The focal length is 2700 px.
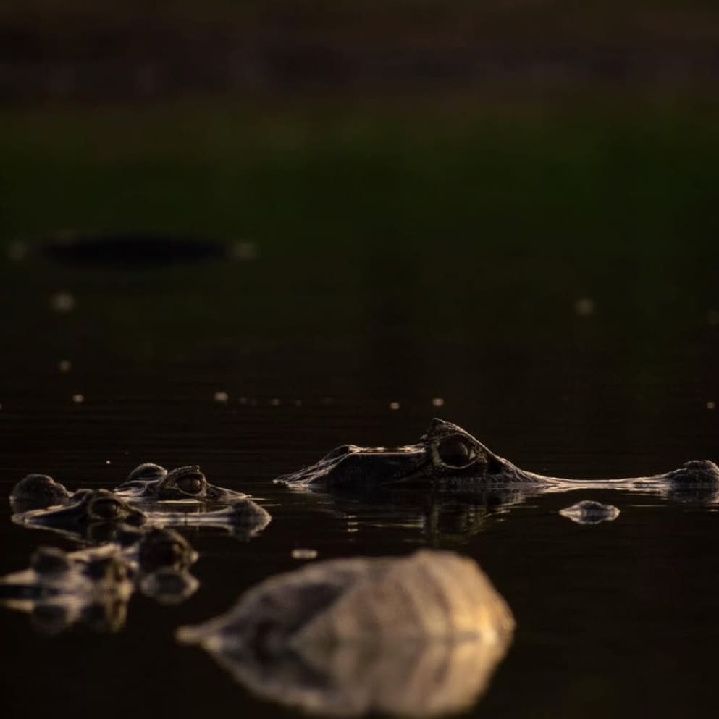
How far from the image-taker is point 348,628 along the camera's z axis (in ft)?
40.3

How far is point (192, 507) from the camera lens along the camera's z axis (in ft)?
54.1

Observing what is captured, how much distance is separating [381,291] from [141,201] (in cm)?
2293

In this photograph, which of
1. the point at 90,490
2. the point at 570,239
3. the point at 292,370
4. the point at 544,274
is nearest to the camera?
the point at 90,490

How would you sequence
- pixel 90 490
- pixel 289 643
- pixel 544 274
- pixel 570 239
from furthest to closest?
pixel 570 239
pixel 544 274
pixel 90 490
pixel 289 643

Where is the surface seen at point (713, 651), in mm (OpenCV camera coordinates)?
(1651, 1361, 12604)

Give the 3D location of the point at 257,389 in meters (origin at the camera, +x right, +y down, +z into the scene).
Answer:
(-0.90, 0.26, 23.70)

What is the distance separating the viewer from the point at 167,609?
13419 millimetres

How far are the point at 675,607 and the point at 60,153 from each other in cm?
6068

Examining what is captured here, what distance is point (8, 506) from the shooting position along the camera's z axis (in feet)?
54.8

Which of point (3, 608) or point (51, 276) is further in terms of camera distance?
point (51, 276)

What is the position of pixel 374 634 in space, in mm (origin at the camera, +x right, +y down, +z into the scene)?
(69, 1252, 12301)

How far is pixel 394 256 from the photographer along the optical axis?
43120 millimetres

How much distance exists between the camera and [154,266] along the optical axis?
40.8 metres

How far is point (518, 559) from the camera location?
1498 centimetres

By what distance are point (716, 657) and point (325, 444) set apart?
24.7 feet

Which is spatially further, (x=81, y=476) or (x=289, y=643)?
(x=81, y=476)

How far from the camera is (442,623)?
40.7 feet

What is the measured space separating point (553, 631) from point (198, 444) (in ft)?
22.8

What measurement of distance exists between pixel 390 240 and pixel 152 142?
31456 mm

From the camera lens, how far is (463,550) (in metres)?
15.2

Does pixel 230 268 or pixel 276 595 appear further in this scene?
pixel 230 268

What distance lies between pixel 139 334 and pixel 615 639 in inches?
678
